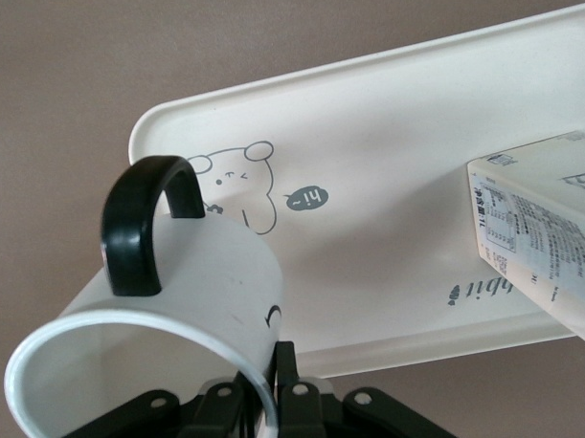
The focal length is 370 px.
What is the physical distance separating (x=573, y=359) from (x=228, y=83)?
0.332 m

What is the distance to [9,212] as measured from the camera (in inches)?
10.34

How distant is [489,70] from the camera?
220 millimetres

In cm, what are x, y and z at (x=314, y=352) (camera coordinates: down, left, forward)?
(10.5, -1.7, 29.0)

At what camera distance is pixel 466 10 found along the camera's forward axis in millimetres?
212

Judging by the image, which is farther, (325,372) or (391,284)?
(325,372)

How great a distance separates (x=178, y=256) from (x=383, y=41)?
0.172 meters

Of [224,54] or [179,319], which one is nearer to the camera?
[179,319]

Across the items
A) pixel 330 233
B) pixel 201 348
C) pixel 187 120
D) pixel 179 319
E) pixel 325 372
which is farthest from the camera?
pixel 325 372

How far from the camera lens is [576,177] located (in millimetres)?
177

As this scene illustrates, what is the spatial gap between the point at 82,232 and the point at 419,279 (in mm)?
246

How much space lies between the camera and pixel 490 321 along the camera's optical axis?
27.8 cm

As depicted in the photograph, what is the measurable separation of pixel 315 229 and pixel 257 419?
0.143 metres

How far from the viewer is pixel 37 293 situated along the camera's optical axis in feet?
0.930

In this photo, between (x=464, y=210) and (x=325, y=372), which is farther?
(x=325, y=372)

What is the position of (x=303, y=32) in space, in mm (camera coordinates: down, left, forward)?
(-110, -6, 219)

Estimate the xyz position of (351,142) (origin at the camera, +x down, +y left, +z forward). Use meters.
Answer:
(-0.048, -0.038, 0.237)

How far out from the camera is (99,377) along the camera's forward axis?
0.165 metres

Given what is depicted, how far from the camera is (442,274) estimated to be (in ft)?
0.873

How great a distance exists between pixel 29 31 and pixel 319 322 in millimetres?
268

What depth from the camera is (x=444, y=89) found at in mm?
224

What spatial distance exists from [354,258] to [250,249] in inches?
4.48

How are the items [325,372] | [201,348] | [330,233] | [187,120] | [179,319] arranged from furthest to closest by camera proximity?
[325,372] > [330,233] > [187,120] > [201,348] > [179,319]
